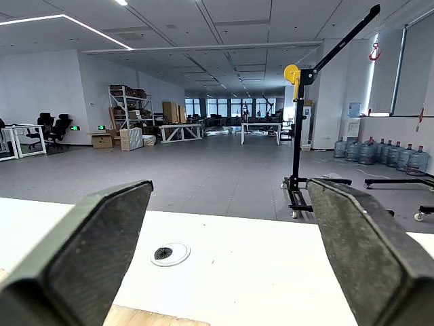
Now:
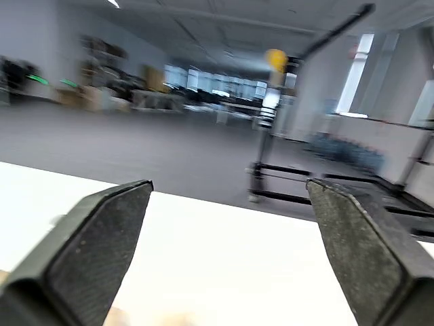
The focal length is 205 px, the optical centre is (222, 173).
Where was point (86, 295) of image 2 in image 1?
on the gripper
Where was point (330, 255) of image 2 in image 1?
on the gripper
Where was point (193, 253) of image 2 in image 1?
[300, 281]
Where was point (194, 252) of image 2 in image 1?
[301, 280]
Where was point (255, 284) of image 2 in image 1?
hidden
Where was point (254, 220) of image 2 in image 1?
hidden
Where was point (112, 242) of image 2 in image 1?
on the gripper
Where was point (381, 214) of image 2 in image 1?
on the gripper
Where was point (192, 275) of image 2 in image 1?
[312, 306]
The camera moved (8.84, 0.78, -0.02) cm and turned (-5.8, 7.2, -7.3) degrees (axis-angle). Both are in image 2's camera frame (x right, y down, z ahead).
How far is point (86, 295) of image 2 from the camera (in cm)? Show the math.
Match in image 1: it moves with the camera, so can't triangulate
Depth by eye: about 5.5 cm
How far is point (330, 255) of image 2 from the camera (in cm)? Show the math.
Match in image 1: it moves with the camera, so can't triangulate
Depth by eye: about 7.8 cm
